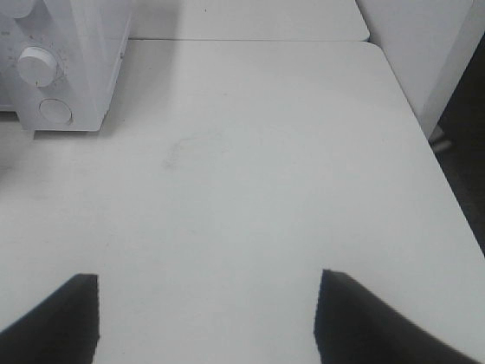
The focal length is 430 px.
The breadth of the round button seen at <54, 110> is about 0.04m.
